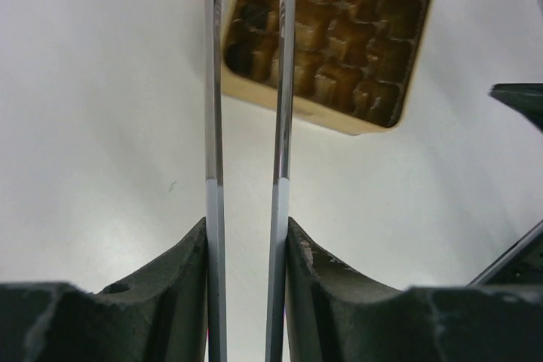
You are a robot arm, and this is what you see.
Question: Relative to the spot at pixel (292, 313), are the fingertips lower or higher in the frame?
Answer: Higher.

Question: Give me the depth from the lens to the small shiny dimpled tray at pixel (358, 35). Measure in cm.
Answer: 29.5 cm.

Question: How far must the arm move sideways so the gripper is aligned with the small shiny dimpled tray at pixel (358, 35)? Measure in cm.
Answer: Right: 10.1 cm.

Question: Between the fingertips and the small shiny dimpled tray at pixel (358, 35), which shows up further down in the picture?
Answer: The fingertips.

